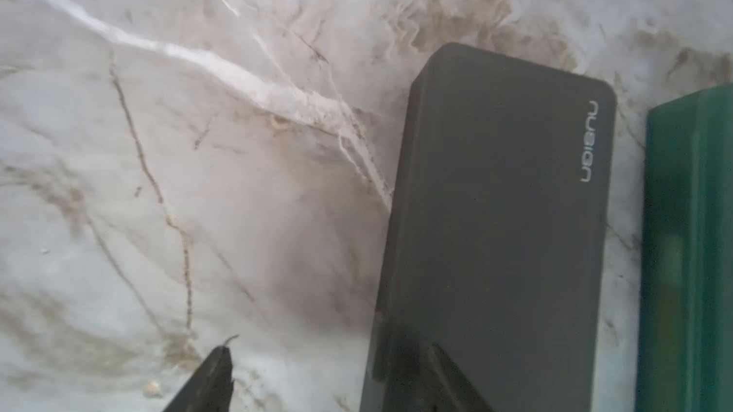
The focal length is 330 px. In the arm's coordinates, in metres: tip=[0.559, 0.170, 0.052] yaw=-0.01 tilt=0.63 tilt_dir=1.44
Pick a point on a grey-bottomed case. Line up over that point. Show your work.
Grey-bottomed case: at (497, 220)
Spot straight below the gripper: (323, 337)
Gap right in the picture ≈ 0.054 m
Gap up in the picture ≈ 0.039 m
Picture right, in the arm's axes = (cos(yaw), sin(yaw)) = (cos(-0.01), sin(-0.01)) = (1.000, -0.010)
Picture up, in the arm's axes = (-sin(yaw), cos(yaw)) = (0.010, 1.000)
Move = gap right · picture right + gap up · picture up = 0.054 · (1.000, -0.010) + 0.039 · (0.010, 1.000) = (0.054, 0.038) m
Goal = tip + move = (0.559, 0.170) + (0.054, 0.038) = (0.613, 0.208) m
Length of the move = √(0.054² + 0.038²) = 0.066 m
Already lined up (within 0.02 m)? 0.066 ≥ 0.02, so no
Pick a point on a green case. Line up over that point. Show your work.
Green case: at (708, 271)
Spot straight below the gripper: (323, 337)
Gap right in the picture ≈ 0.137 m
Gap up in the picture ≈ 0.023 m
Picture right, in the arm's axes = (cos(yaw), sin(yaw)) = (cos(-0.01), sin(-0.01)) = (1.000, -0.010)
Picture up, in the arm's axes = (-sin(yaw), cos(yaw)) = (0.010, 1.000)
Move = gap right · picture right + gap up · picture up = 0.137 · (1.000, -0.010) + 0.023 · (0.010, 1.000) = (0.137, 0.022) m
Goal = tip + move = (0.559, 0.170) + (0.137, 0.022) = (0.696, 0.192) m
Length of the move = √(0.137² + 0.022²) = 0.139 m
Already lined up (within 0.02 m)? 0.139 ≥ 0.02, so no
